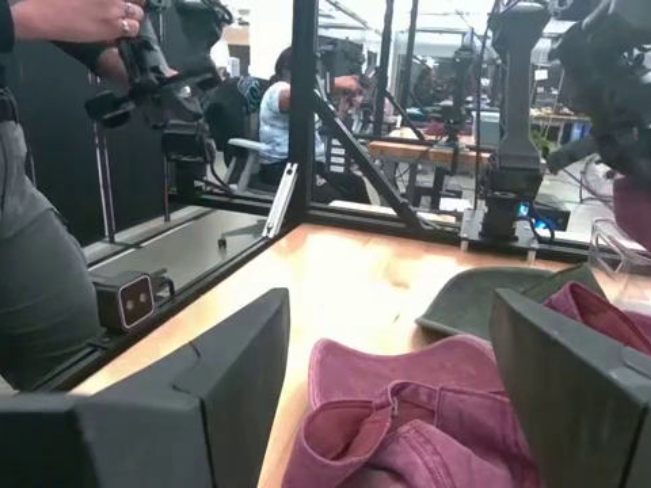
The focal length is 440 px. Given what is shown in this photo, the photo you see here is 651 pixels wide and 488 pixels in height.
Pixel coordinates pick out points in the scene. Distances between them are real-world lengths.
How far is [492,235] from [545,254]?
0.091m

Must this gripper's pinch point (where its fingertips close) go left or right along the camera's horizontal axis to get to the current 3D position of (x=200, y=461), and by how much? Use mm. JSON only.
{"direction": "left", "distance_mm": 33}

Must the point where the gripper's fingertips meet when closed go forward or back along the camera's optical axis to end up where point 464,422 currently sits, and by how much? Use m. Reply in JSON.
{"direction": "forward", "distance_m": 0.205}

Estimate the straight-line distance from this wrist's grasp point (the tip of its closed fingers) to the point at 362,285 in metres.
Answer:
0.480

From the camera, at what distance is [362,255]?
684mm

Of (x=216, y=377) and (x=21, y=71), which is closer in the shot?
(x=216, y=377)

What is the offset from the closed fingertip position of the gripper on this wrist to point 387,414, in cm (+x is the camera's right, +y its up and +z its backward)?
(2.8, -9.9, -19.2)

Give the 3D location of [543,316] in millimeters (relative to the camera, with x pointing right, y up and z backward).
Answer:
(43, -14, -85)

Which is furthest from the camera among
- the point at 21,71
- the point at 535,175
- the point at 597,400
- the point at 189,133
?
the point at 21,71

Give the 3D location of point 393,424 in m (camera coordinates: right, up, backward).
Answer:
(0.050, -0.132, -0.316)

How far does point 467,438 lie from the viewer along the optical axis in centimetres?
30.9

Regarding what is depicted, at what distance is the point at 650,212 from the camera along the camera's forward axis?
0.478 meters

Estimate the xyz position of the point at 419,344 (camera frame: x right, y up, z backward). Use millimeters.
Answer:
(100, -107, -459)

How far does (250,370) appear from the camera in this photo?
0.079m

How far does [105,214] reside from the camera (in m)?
2.607

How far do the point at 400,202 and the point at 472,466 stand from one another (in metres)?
0.549

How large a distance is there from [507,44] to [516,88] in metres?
0.070

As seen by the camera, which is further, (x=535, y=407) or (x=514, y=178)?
(x=514, y=178)

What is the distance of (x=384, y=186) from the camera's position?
30.08 inches

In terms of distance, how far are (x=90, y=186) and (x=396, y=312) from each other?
2486 mm

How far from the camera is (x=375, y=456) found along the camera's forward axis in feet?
0.902

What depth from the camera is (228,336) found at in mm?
79

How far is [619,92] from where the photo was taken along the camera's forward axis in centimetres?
44.4

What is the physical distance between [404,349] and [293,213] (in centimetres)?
41.0

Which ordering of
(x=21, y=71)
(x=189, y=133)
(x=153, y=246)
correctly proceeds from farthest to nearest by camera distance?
(x=153, y=246)
(x=21, y=71)
(x=189, y=133)

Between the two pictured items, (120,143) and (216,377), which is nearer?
(216,377)

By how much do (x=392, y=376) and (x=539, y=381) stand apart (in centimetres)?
31.7
